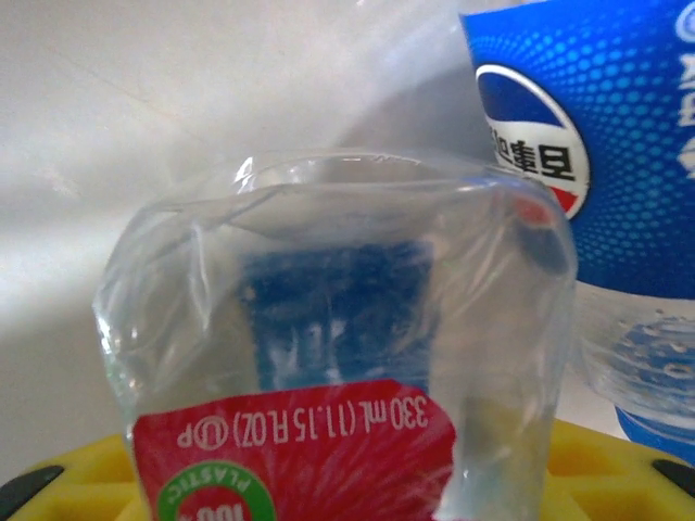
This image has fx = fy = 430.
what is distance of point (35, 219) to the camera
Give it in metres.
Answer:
0.080 metres
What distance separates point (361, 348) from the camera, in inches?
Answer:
2.3 inches
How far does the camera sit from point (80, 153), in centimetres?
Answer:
7.8 centimetres
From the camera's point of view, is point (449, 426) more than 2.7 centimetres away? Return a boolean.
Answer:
true
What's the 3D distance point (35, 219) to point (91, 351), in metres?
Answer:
0.030 metres
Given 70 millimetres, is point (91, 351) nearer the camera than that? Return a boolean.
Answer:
false
